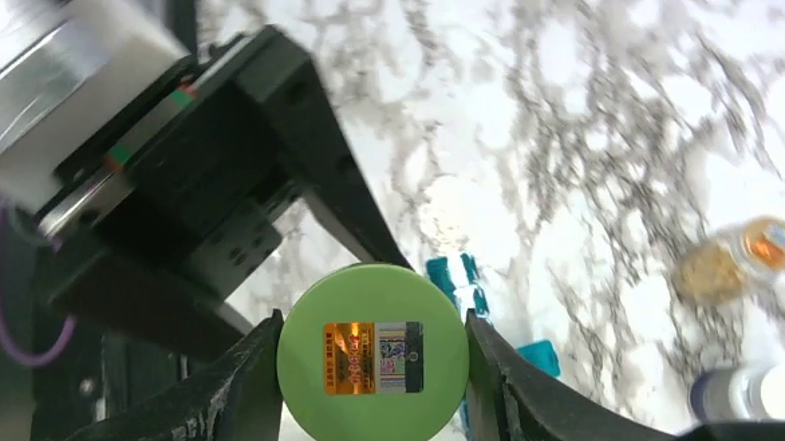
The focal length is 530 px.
Input: Would the bottle near (741, 258) take up less of the picture if it were relocated to the green cap near (373, 357)'s position?
Options: no | yes
Output: no
Input: Subtracting the camera distance of the green cap near (373, 357) from that of the bottle near (741, 258), is the result positive or negative?
Options: negative | positive
Output: positive
Input: After a horizontal flip of the picture, which one should I tell a viewer is the leftmost, the green cap near (373, 357) or the bottle near (741, 258)?
Options: the bottle | the green cap
Output: the bottle
Input: In Hebrew reading order, which of the green cap near (373, 357) or the bottle near (741, 258) would be read last?
Options: the green cap | the bottle
Output: the green cap
